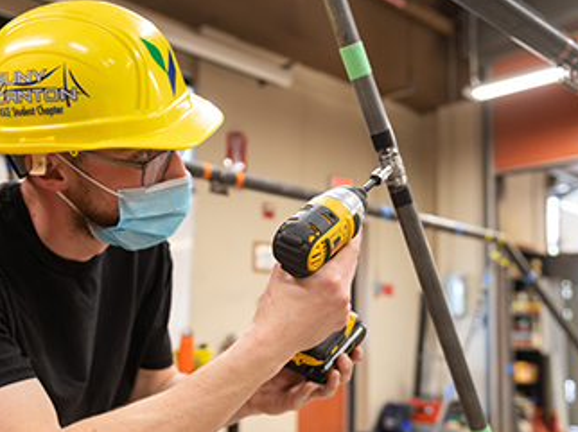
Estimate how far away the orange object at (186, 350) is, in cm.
388.3
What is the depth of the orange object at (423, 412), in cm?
669.5
